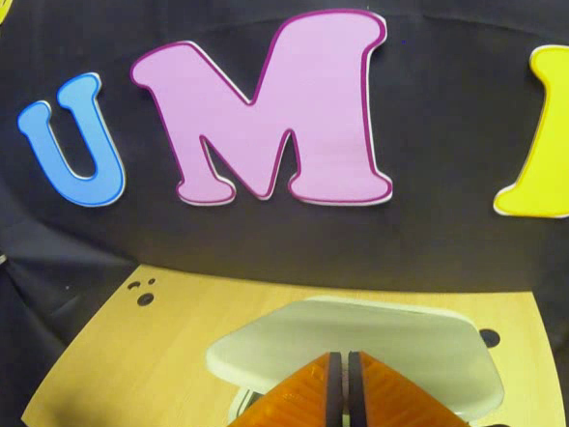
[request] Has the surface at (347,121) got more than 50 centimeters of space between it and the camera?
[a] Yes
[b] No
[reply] b
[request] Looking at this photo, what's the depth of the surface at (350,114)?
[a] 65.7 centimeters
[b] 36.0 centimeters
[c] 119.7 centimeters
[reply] b
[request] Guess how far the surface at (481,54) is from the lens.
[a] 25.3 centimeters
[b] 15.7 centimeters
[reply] a
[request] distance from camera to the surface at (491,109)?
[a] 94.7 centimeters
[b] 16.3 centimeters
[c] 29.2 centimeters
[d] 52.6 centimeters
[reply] c
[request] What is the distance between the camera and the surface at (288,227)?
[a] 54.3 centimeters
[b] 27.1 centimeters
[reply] a
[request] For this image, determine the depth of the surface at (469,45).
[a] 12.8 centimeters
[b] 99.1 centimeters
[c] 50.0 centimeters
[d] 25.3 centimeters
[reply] d
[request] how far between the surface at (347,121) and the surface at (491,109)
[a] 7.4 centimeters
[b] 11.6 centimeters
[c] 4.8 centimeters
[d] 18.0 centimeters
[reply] d
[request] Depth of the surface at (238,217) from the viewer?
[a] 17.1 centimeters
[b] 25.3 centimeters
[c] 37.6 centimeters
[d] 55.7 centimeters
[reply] d
